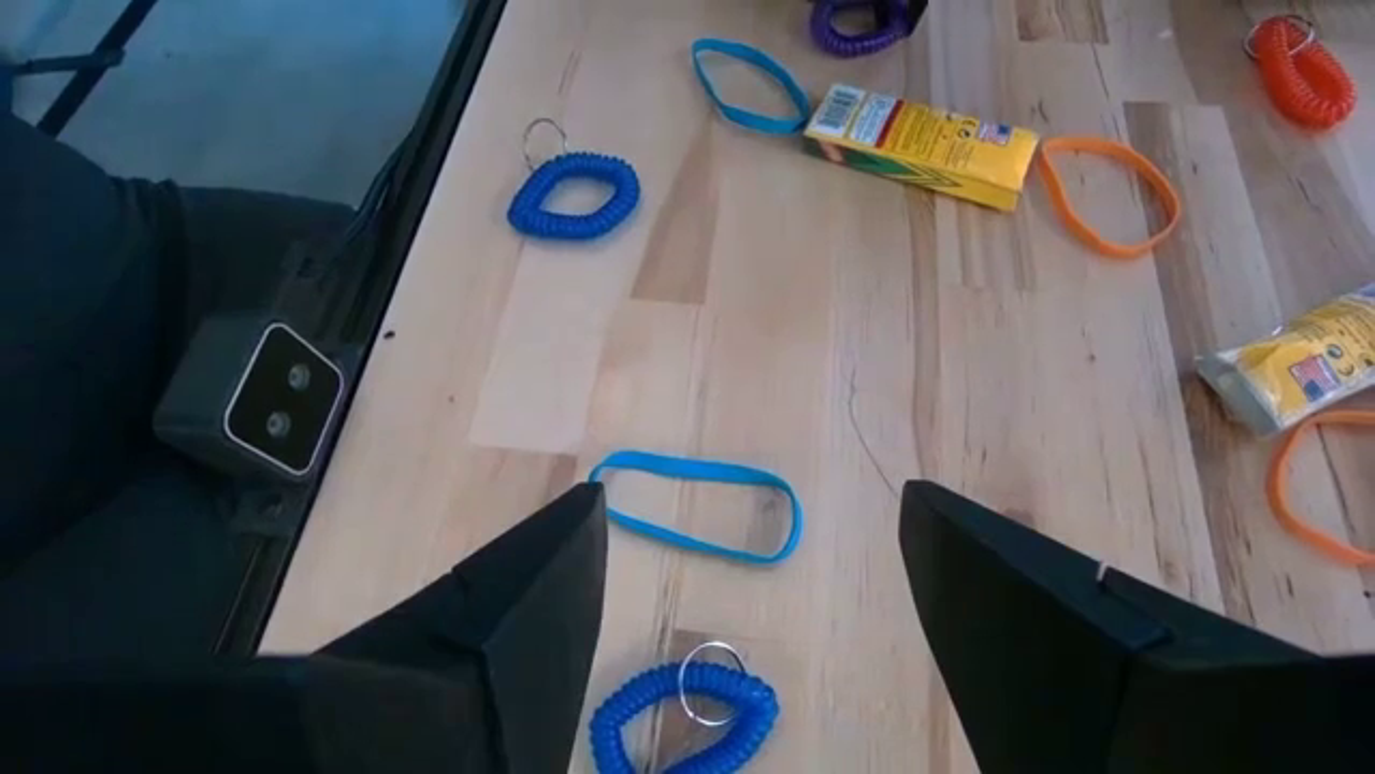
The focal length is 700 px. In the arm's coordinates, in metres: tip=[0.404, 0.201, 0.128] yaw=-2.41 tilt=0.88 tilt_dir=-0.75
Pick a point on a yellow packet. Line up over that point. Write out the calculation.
Yellow packet: at (1281, 377)
Where the gripper would land: (780, 650)
Gap right in the picture ≈ 0.175 m
Gap up in the picture ≈ 0.083 m
Picture right, in the arm's axes = (cos(yaw), sin(yaw)) = (cos(-2.41), sin(-2.41)) = (-0.744, -0.668)
Picture up, in the arm's axes = (-sin(yaw), cos(yaw)) = (0.668, -0.744)
Move = gap right × picture right + gap up × picture up = 0.175 × (-0.744, -0.668) + 0.083 × (0.668, -0.744) = (-0.075, -0.179) m
Target = tip + move = (0.404, 0.201) + (-0.075, -0.179) = (0.329, 0.022) m
Length of the move = √((-0.075)² + (-0.179)²) = 0.194 m
Lined up before the move (within 0.02 m)? 0.194 ≥ 0.02, so no
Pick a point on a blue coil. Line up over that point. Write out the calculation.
Blue coil: at (542, 224)
Where the gripper would land: (780, 650)
Gap right in the picture ≈ -0.092 m
Gap up in the picture ≈ 0.171 m
Picture right, in the arm's axes = (cos(yaw), sin(yaw)) = (cos(-2.41), sin(-2.41)) = (-0.744, -0.668)
Picture up, in the arm's axes = (-sin(yaw), cos(yaw)) = (0.668, -0.744)
Move = gap right × picture right + gap up × picture up = -0.092 × (-0.744, -0.668) + 0.171 × (0.668, -0.744) = (0.183, -0.066) m
Target = tip + move = (0.404, 0.201) + (0.183, -0.066) = (0.587, 0.135) m
Length of the move = √(0.183² + (-0.066)²) = 0.195 m
Lined up before the move (within 0.02 m)? 0.195 ≥ 0.02, so no
